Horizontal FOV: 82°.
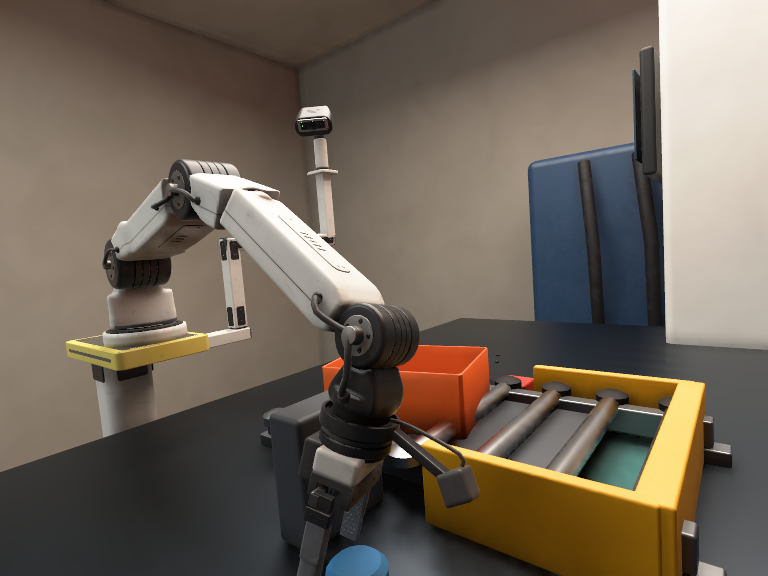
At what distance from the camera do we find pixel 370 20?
2.940m

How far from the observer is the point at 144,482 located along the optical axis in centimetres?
61.9

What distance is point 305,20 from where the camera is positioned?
287.9 centimetres

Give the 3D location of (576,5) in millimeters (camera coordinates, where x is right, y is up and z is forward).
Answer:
(993, 1458, 2276)

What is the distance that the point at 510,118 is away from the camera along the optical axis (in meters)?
2.556

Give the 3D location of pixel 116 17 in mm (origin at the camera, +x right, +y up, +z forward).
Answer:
(-1552, 1569, 2558)

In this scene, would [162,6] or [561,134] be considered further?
[162,6]

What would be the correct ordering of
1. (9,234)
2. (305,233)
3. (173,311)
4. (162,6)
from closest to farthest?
1. (305,233)
2. (173,311)
3. (9,234)
4. (162,6)

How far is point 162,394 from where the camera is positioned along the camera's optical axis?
9.019 ft

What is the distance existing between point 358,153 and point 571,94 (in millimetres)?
1529

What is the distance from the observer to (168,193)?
0.545 metres

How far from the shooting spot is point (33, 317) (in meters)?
2.251

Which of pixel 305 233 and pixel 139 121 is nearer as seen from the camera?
pixel 305 233

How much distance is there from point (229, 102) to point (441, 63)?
1.498m

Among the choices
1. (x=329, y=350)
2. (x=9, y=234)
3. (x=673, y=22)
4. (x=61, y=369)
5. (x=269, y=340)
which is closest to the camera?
(x=673, y=22)

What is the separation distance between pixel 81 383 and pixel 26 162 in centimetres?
118.2

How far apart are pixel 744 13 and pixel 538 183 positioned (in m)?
0.986

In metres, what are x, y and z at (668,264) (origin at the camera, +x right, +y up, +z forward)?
(0.734, 0.061, 1.138)

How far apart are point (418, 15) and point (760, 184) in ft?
8.143

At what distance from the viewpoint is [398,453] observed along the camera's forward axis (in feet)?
1.653

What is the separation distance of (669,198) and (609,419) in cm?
79.8

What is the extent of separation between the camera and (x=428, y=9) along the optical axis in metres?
2.806

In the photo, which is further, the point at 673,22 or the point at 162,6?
the point at 162,6
